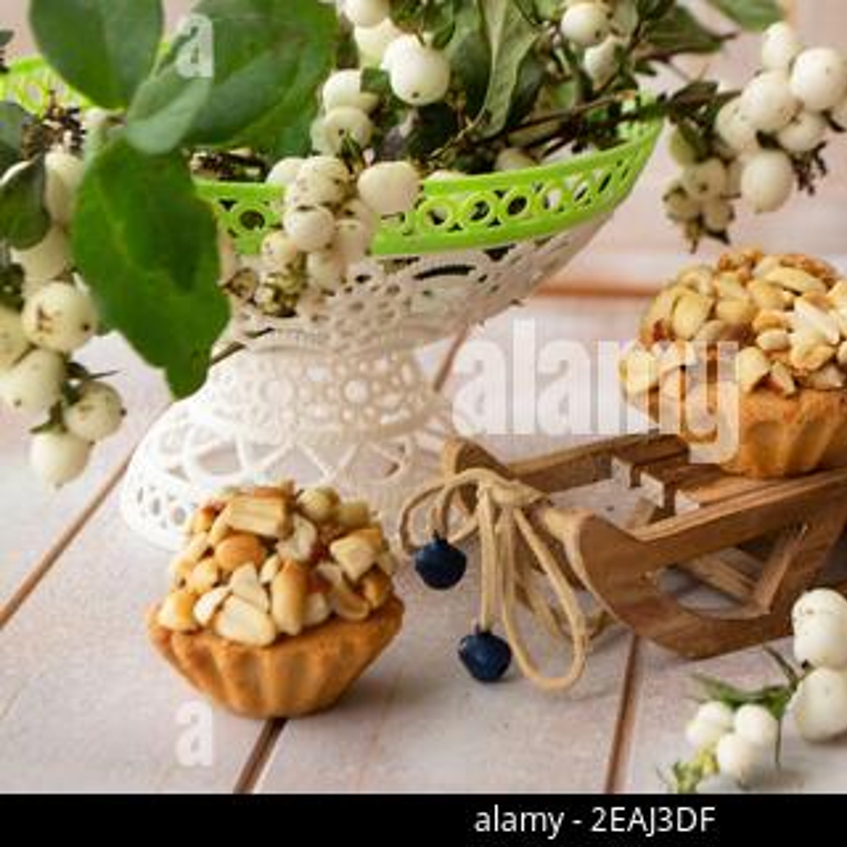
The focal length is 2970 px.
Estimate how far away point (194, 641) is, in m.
0.752
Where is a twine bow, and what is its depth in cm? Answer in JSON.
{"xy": [509, 565], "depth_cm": 78.2}
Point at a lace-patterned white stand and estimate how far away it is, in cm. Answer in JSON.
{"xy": [334, 387], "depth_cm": 86.6}
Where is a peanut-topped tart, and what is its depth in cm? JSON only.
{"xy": [763, 358], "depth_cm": 80.4}
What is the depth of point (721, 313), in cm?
81.9
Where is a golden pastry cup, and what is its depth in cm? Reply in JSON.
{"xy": [279, 663], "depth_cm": 75.2}
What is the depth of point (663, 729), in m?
0.772
